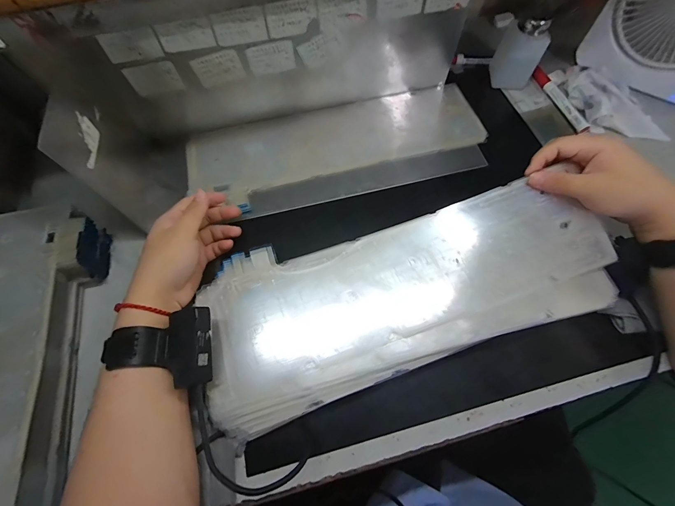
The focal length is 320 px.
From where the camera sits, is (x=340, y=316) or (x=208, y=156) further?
(x=208, y=156)

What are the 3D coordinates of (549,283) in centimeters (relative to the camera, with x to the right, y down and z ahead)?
(23.3, 3.3, 35.5)

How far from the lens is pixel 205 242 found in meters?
0.40

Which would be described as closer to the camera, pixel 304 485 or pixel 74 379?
pixel 304 485

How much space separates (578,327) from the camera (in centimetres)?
37.4

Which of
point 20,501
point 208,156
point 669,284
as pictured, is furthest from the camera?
point 208,156

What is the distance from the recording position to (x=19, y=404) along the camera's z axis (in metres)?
0.30

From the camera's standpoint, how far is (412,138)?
48.3 cm

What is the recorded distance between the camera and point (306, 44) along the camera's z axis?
418 millimetres

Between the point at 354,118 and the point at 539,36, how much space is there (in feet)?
0.94

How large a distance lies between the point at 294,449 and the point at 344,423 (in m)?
0.06

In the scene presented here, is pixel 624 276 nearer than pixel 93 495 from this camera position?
No

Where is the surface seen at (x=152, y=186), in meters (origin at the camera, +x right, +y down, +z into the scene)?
(-0.264, -0.095, 0.459)

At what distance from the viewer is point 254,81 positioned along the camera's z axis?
446mm

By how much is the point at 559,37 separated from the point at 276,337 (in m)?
0.67

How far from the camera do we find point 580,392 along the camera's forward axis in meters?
0.34

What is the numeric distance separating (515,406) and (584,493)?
332mm

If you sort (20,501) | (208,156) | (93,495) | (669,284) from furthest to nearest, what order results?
(208,156), (669,284), (20,501), (93,495)

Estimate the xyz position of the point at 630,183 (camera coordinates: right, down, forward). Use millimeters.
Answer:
(295, -70, 325)

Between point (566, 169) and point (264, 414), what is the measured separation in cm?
41.8

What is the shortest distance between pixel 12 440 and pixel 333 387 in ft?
0.94

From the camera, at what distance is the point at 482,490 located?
0.44m

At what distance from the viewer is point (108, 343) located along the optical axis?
0.982ft
